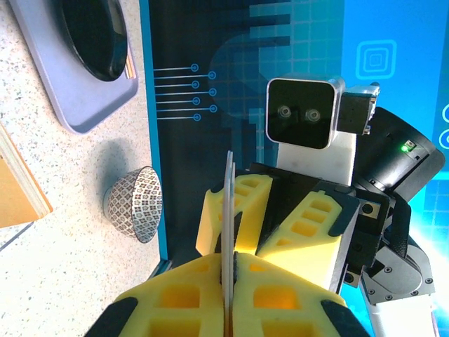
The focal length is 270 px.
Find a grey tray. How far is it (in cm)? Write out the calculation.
Position in the image: (83, 100)
Edges: (17, 21), (111, 113)
Apparent span = √((111 − 17)² + (113 − 21)²) = 132 px
Physical span ≈ 16.5 cm
Distance from the camera = focal length × physical span ÷ apparent span = 270 × 16.5 ÷ 132 = 33.8 cm
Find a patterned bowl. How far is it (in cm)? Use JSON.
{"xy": [141, 222], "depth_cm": 44.2}
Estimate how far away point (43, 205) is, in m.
0.199
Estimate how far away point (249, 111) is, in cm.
62.1
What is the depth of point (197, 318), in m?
0.056
